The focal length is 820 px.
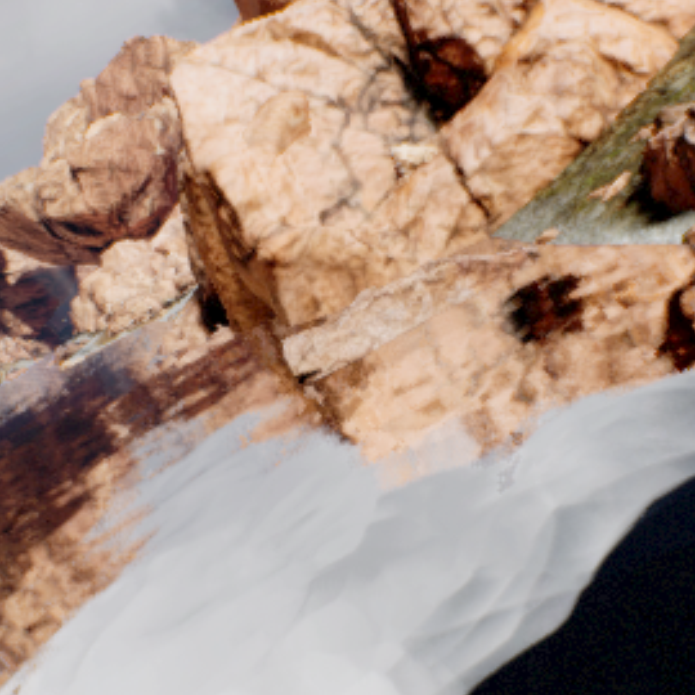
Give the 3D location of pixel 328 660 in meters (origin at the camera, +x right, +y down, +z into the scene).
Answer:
(-0.39, 6.26, 16.17)

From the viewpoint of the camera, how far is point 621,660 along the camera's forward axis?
12.5 m

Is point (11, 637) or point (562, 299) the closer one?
point (11, 637)

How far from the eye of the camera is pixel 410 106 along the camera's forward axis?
62.2 m

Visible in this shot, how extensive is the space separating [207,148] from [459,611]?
154ft

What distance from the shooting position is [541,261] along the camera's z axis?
38.7 metres

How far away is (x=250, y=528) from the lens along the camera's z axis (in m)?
24.5

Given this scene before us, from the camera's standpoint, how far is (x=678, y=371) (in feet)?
69.1

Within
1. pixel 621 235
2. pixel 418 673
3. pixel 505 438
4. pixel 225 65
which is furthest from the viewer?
pixel 225 65

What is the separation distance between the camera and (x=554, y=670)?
12998 millimetres

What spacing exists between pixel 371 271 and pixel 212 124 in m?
17.0

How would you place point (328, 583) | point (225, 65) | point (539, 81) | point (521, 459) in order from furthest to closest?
point (225, 65)
point (539, 81)
point (521, 459)
point (328, 583)

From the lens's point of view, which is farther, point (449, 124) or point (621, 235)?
point (449, 124)

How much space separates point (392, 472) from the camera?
23588mm

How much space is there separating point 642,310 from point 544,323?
4125mm

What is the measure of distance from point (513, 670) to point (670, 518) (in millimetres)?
4377

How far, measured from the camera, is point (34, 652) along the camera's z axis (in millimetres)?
23497

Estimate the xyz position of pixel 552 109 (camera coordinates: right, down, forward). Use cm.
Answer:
(1221, -1412, 5002)

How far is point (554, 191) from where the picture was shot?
155 ft

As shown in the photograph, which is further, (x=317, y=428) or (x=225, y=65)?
(x=225, y=65)

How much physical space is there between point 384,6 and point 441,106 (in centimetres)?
851

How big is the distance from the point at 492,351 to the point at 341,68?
38420 millimetres

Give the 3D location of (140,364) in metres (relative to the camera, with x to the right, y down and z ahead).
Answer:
(-18.49, 1.63, 73.21)
